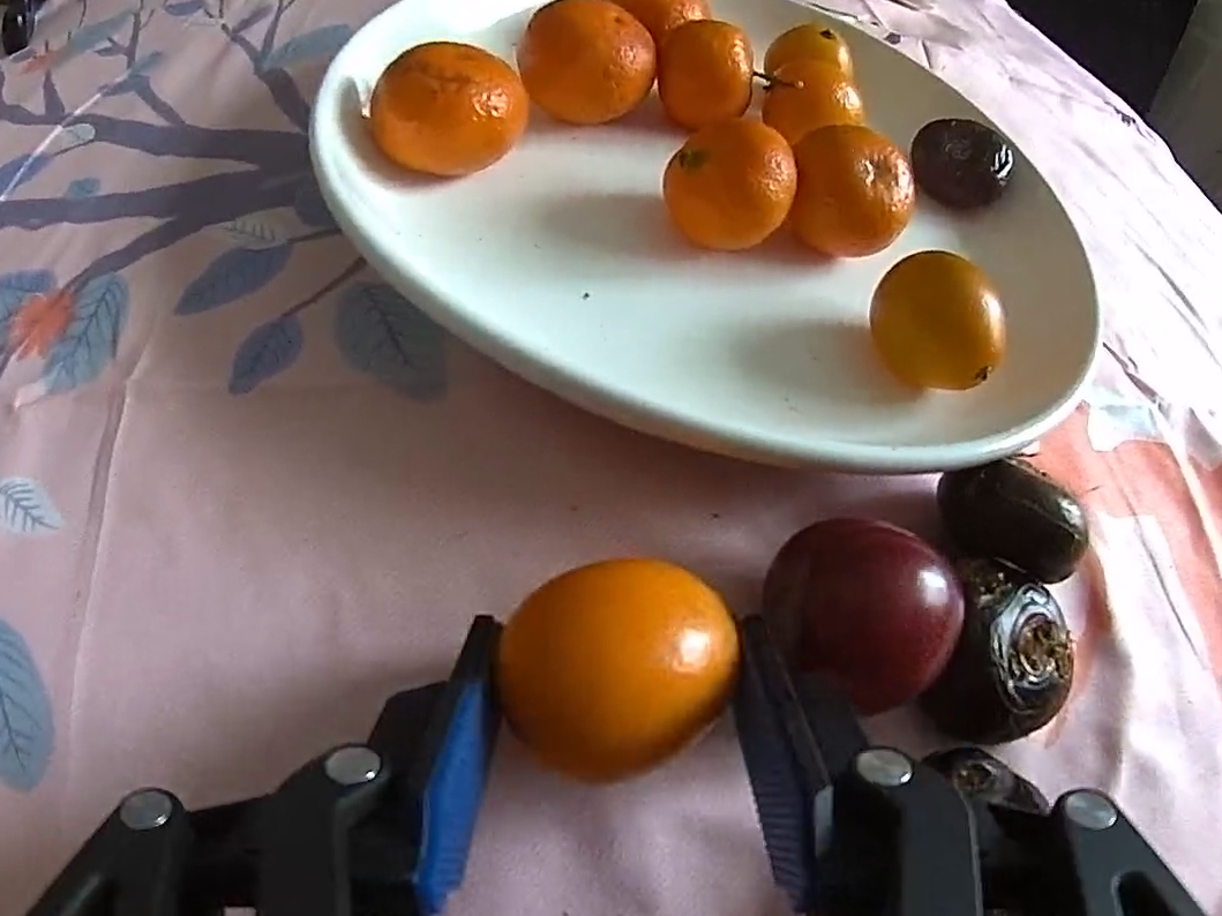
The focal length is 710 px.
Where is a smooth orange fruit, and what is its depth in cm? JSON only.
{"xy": [615, 665], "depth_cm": 9.9}
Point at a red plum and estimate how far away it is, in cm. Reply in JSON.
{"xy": [864, 614], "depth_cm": 11.7}
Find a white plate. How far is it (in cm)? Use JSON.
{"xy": [499, 273], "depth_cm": 17.7}
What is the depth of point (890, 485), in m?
0.172
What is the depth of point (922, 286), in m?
0.162
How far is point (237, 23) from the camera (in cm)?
25.4
